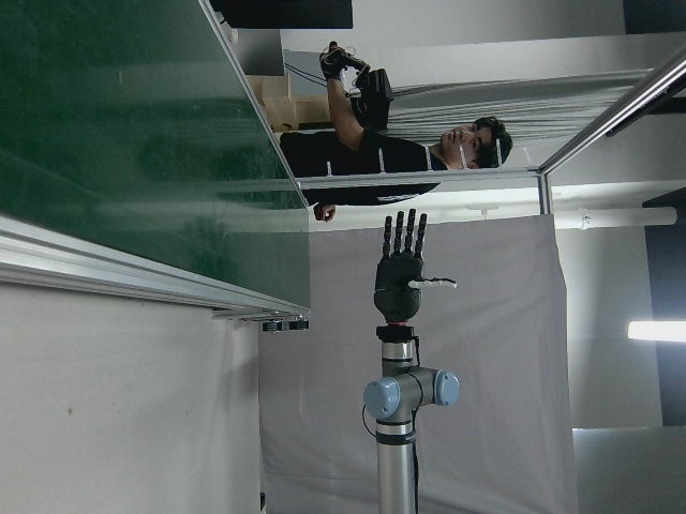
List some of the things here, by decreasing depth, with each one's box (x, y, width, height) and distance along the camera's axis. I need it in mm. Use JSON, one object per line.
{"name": "gray fabric curtain", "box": [388, 71, 259, 75], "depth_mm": 2614}
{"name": "gray fabric curtain", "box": [259, 216, 318, 298], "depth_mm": 1457}
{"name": "black motion capture glove", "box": [374, 209, 83, 114], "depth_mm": 1171}
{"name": "aluminum frame", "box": [296, 44, 390, 170], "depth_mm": 927}
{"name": "aluminum frame", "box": [0, 216, 310, 103], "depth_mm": 217}

